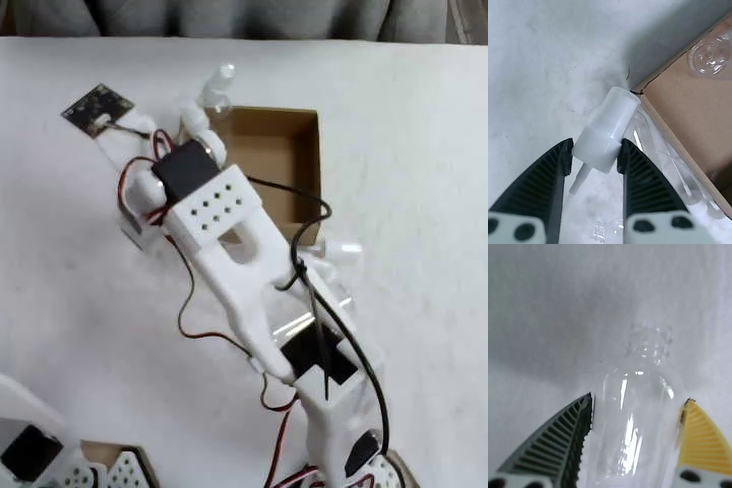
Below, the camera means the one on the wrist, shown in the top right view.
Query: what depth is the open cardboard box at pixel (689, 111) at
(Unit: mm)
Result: About 242 millimetres
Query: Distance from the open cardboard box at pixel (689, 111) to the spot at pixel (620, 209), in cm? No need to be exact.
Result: About 13 centimetres
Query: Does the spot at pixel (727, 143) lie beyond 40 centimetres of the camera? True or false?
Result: False
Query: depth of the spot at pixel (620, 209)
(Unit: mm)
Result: About 259 millimetres
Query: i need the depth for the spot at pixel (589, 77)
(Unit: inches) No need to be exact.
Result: About 9 inches
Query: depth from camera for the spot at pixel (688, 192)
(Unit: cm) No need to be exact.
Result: About 25 centimetres
